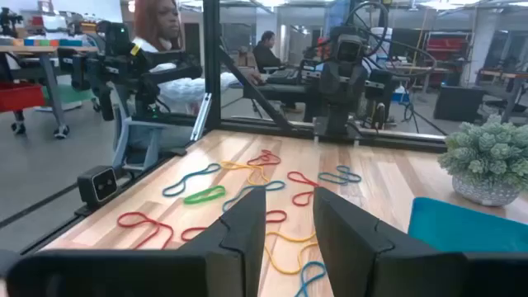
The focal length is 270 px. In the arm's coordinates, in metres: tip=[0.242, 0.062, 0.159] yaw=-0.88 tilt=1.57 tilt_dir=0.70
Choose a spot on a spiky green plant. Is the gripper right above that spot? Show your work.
Spiky green plant: pixel (484, 157)
Going straight down, the gripper lands: below the image
Error right in the image ≈ 0.336 m
Error up in the image ≈ 0.288 m
Image right, in the arm's axes = (cos(yaw), sin(yaw)) = (cos(-0.88), sin(-0.88)) = (0.637, -0.771)
Image up, in the arm's axes = (-sin(yaw), cos(yaw)) = (0.771, 0.637)
Move = error right * image right + error up * image up = 0.336 * (0.637, -0.771) + 0.288 * (0.771, 0.637) = (0.436, -0.076) m
Goal = tip + move = (0.242, 0.062) + (0.436, -0.076) = (0.678, -0.014) m
Length of the move = sqrt(0.436^2 + (-0.076)^2) = 0.443 m
Lined up (within 0.02 m)? 0.443 >= 0.02, so no
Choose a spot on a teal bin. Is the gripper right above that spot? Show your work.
Teal bin: pixel (455, 228)
Going straight down, the gripper lands: below the image
Error right in the image ≈ 0.255 m
Error up in the image ≈ 0.199 m
Image right, in the arm's axes = (cos(yaw), sin(yaw)) = (cos(-0.88), sin(-0.88)) = (0.637, -0.771)
Image up, in the arm's axes = (-sin(yaw), cos(yaw)) = (0.771, 0.637)
Move = error right * image right + error up * image up = 0.255 * (0.637, -0.771) + 0.199 * (0.771, 0.637) = (0.316, -0.070) m
Goal = tip + move = (0.242, 0.062) + (0.316, -0.070) = (0.558, -0.008) m
Length of the move = sqrt(0.316^2 + (-0.070)^2) = 0.324 m
Lined up (within 0.02 m)? 0.324 >= 0.02, so no
